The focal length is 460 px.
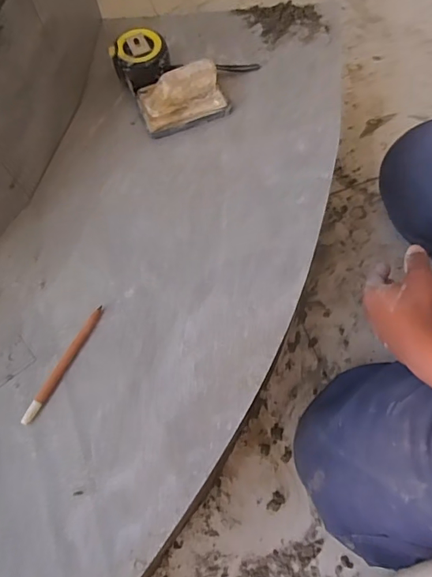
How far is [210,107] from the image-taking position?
56.1 centimetres

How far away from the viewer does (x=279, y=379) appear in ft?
2.077

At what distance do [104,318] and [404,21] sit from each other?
0.827 m

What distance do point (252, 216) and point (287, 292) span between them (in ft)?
0.331

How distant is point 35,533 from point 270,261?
346 millimetres

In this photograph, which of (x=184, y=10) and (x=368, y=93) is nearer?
(x=368, y=93)

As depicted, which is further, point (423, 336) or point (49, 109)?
point (49, 109)

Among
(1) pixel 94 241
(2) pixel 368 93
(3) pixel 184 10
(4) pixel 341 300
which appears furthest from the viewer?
(3) pixel 184 10

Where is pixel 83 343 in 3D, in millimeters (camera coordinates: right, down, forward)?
(-135, 56, 460)

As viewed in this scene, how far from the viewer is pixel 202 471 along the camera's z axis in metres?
0.413

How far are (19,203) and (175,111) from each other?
21.3cm

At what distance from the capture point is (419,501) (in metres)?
0.403

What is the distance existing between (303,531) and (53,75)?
0.617m

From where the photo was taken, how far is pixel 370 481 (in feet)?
1.411

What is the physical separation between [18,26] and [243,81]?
0.876ft

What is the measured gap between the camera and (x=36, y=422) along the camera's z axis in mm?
430

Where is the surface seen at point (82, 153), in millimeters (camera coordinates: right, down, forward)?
(-159, -160, 543)

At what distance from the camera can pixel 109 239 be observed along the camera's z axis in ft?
1.663

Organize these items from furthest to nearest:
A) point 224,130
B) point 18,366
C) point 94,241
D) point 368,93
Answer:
point 368,93 → point 224,130 → point 94,241 → point 18,366

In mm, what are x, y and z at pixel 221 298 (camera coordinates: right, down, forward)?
(5, 10, 479)

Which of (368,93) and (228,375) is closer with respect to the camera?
(228,375)

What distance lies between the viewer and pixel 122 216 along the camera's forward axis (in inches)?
20.39

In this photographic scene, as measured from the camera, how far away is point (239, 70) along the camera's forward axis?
59.5 centimetres
